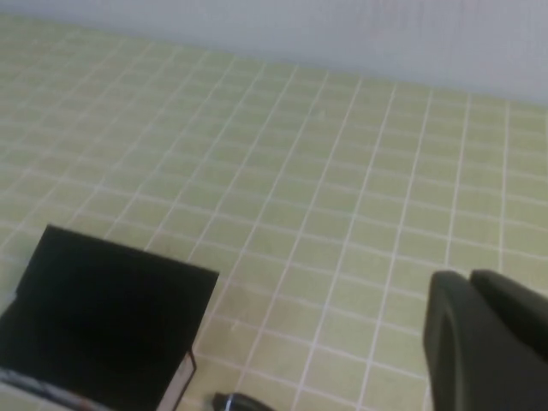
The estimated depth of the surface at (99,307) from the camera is 426 mm.
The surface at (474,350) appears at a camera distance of 73 mm.
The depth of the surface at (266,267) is 512 mm.
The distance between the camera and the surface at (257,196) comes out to 585 mm.
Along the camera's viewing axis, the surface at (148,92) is 745 mm out.
